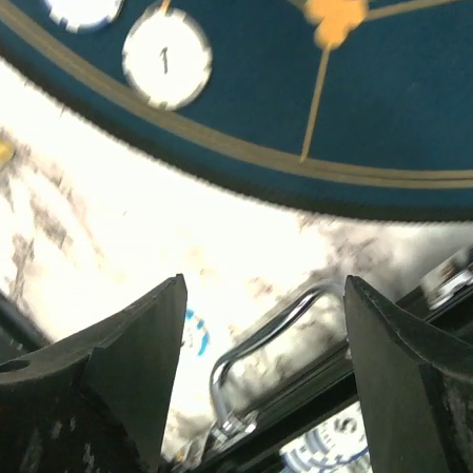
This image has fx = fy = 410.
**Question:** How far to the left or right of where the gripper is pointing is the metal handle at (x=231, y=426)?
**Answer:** left: 22 mm

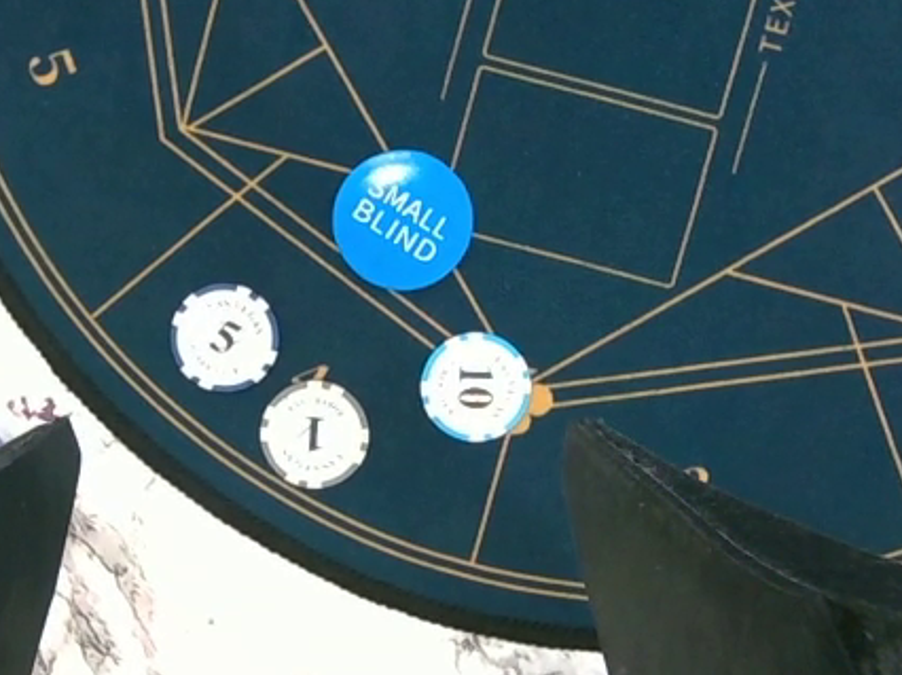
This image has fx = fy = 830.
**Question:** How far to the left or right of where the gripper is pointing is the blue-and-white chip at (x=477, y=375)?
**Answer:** right: 53 mm

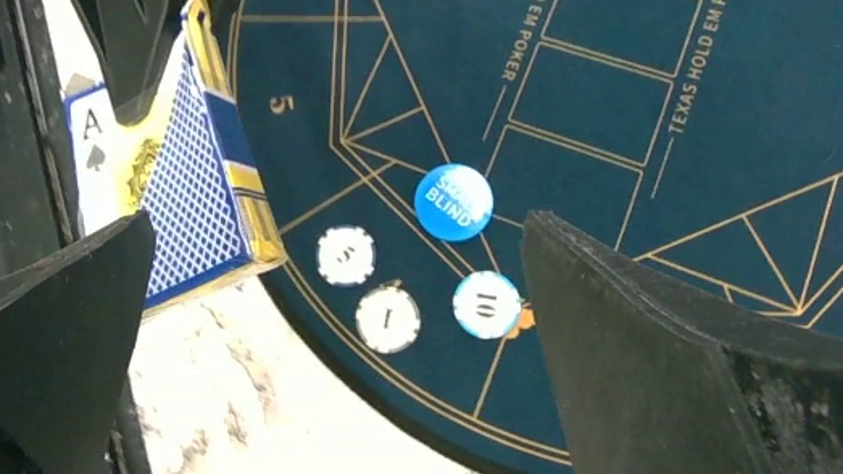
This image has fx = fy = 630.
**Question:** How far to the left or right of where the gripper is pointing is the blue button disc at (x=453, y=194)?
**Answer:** right: 67 mm

